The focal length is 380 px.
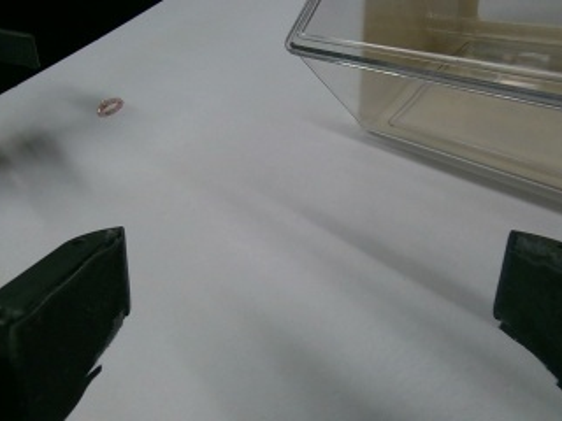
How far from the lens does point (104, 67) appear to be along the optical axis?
454mm

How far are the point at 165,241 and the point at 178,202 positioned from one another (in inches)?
1.24

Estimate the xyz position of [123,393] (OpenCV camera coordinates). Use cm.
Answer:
(-7.2, 8.4, 17.3)

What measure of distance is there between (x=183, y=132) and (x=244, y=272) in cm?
15.5

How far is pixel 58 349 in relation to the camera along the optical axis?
0.062 metres

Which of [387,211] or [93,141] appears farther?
[93,141]

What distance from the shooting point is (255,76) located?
0.333 metres

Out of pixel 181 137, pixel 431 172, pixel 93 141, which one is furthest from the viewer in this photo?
pixel 93 141

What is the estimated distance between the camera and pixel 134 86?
391mm

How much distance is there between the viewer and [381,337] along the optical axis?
0.159m

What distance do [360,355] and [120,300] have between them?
0.108m

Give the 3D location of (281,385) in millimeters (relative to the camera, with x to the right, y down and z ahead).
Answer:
(0, 72, 157)

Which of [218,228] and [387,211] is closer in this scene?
[387,211]

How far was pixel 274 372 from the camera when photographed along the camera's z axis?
16.1 cm

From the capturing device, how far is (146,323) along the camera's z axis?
0.195 meters

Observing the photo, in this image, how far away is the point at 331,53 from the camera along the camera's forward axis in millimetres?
163

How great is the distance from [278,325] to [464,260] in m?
0.088
